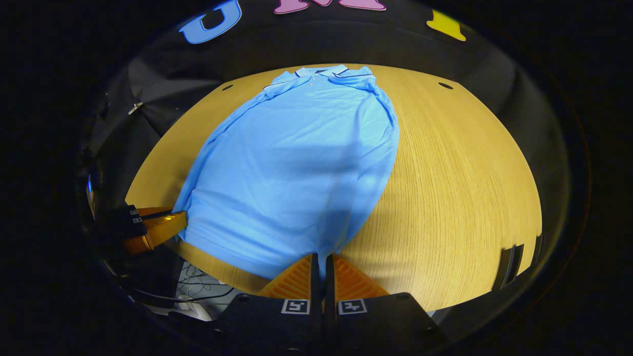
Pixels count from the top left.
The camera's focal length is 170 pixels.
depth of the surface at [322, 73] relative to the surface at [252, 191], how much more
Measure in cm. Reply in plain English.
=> by 20.8 centimetres
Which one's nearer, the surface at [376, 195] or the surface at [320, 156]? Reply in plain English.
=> The surface at [376, 195], it seems.
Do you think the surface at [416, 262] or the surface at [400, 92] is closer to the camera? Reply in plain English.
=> The surface at [416, 262] is closer to the camera.
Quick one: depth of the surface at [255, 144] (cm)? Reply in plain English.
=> 23.8 centimetres, roughly.
